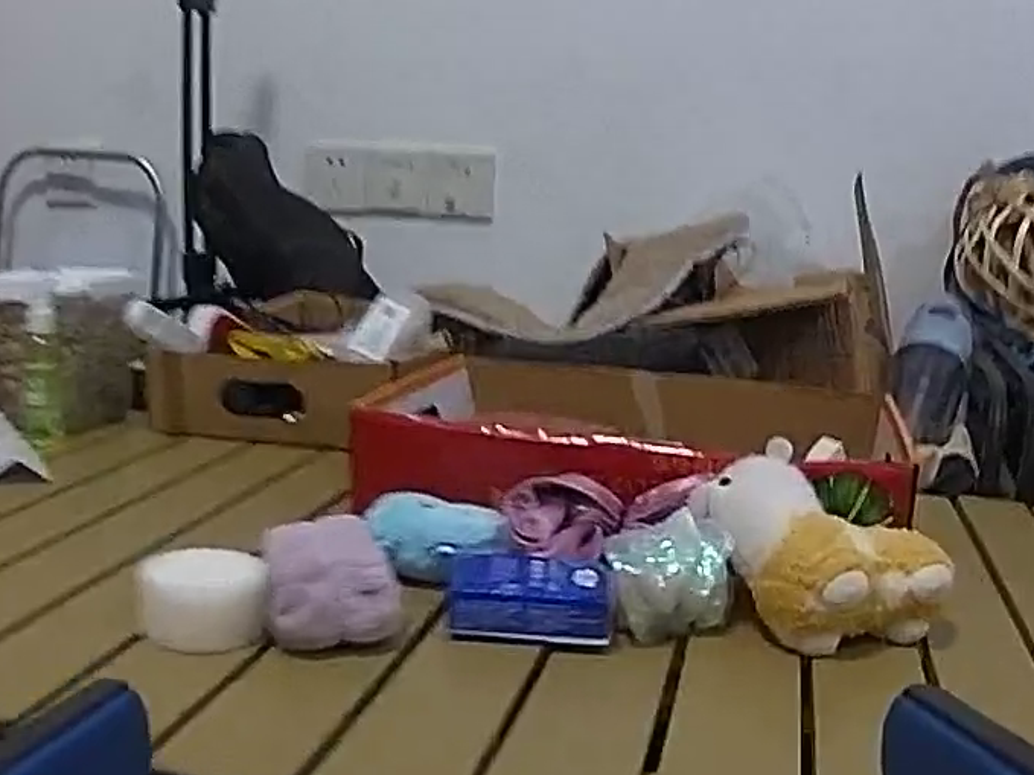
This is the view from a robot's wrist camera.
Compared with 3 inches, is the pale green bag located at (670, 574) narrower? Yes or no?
yes
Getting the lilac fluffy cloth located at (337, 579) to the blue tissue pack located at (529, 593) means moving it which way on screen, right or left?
right
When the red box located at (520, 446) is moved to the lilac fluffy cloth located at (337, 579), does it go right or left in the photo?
left
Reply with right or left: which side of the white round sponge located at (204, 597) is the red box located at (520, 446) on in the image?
right
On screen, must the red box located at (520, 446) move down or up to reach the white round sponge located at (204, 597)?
down
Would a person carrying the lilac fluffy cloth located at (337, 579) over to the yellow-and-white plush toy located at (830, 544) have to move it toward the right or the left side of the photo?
right
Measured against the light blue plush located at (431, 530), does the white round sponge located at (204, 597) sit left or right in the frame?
left
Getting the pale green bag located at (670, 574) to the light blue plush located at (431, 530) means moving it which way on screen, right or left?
left
